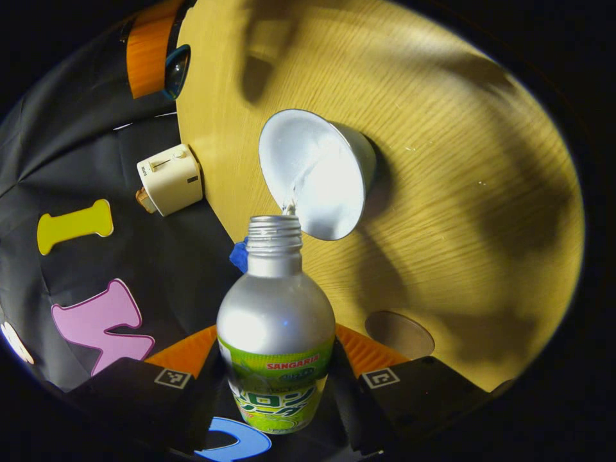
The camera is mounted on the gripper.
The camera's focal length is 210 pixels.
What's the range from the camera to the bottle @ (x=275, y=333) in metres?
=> 0.076 m.
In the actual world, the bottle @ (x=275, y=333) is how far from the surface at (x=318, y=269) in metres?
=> 0.204 m.
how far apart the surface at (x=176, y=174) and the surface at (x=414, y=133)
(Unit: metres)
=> 0.513 m.
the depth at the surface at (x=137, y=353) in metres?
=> 0.261 m.
